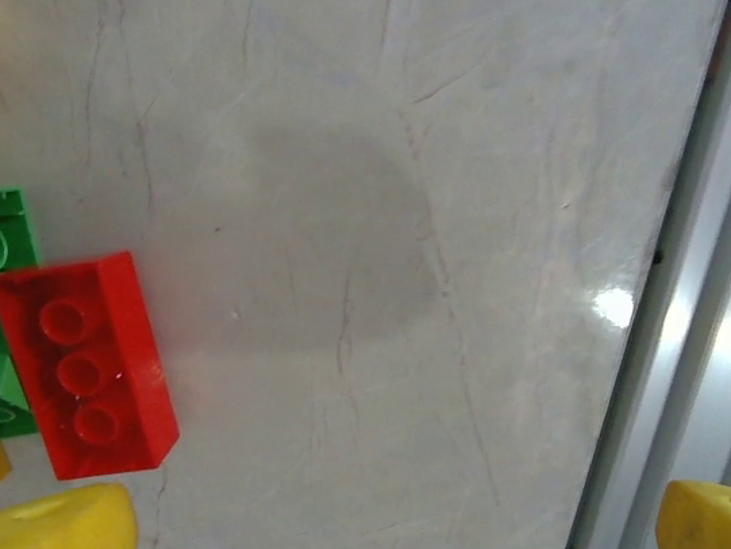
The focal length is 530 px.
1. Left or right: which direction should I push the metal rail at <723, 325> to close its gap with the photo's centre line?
left
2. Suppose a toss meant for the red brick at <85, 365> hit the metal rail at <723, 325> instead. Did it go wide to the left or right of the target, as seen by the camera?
right
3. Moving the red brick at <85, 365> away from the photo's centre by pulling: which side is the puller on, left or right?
left
